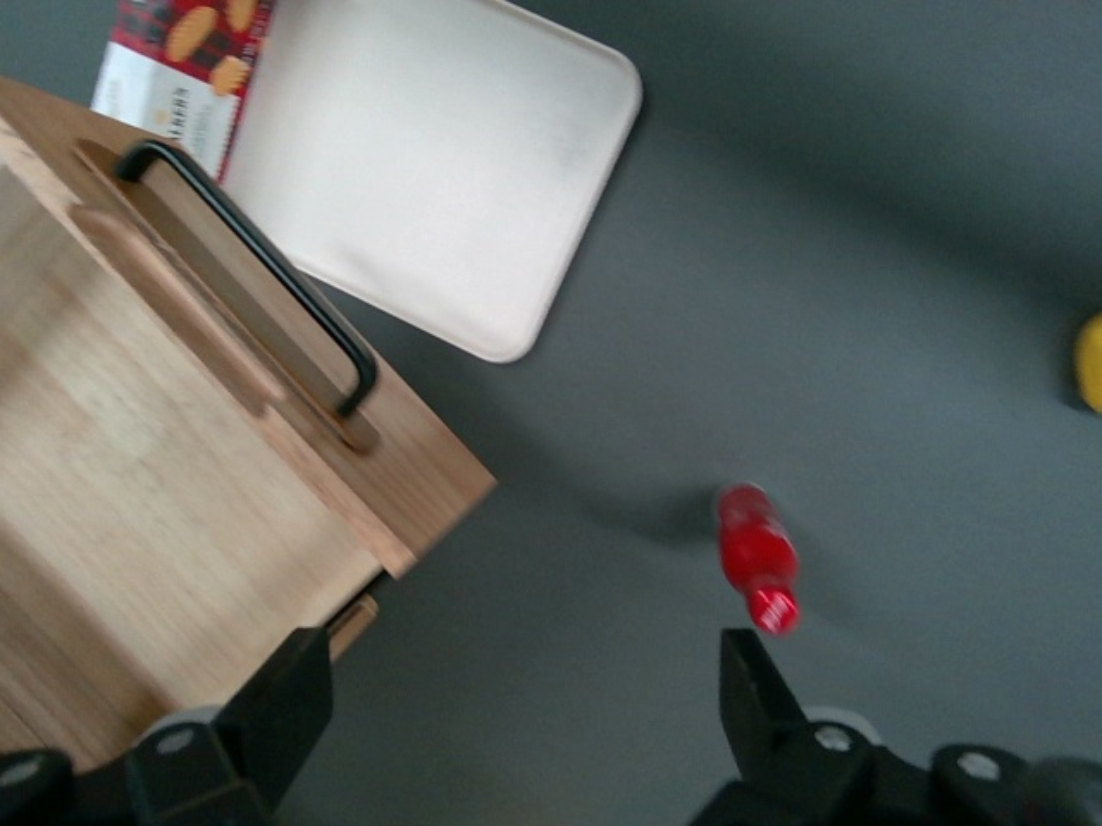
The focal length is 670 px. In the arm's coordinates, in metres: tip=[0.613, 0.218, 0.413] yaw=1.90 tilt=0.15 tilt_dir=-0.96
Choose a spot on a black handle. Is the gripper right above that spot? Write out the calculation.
Black handle: pixel (143, 154)
Where the gripper would land: (623, 390)
Offset right in the image ≈ -0.212 m
Offset up in the image ≈ 0.151 m
Image right, in the arm's axes = (cos(yaw), sin(yaw)) = (cos(1.90), sin(1.90)) = (-0.323, 0.946)
Image up, in the arm's axes = (-sin(yaw), cos(yaw)) = (-0.946, -0.323)
Move = offset right × image right + offset up × image up = -0.212 × (-0.323, 0.946) + 0.151 × (-0.946, -0.323) = (-0.074, -0.249) m
Goal = tip + move = (0.613, 0.218) + (-0.074, -0.249) = (0.539, -0.031) m
Length of the move = √((-0.074)² + (-0.249)²) = 0.260 m
Lined up (within 0.02 m)? 0.260 ≥ 0.02, so no
